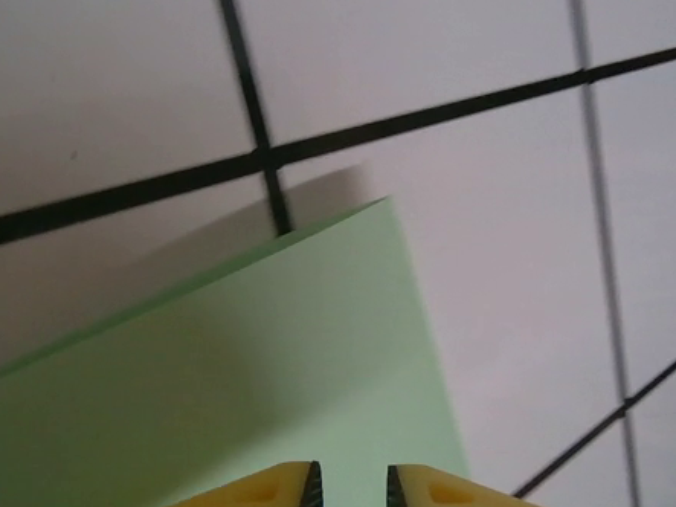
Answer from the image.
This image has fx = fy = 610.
the paper at pixel x=214, y=406 or point x=589, y=426 nearer to camera
The paper at pixel x=214, y=406
point x=366, y=12 or point x=493, y=443 nearer to camera
Point x=366, y=12
point x=663, y=329 or point x=544, y=161 nearer to camera
Point x=544, y=161
point x=96, y=414 or point x=647, y=319 nearer to camera
Point x=96, y=414
If I drew a straight line from point x=366, y=12 to the paper at pixel x=214, y=406, how long would it be?
8.0 cm
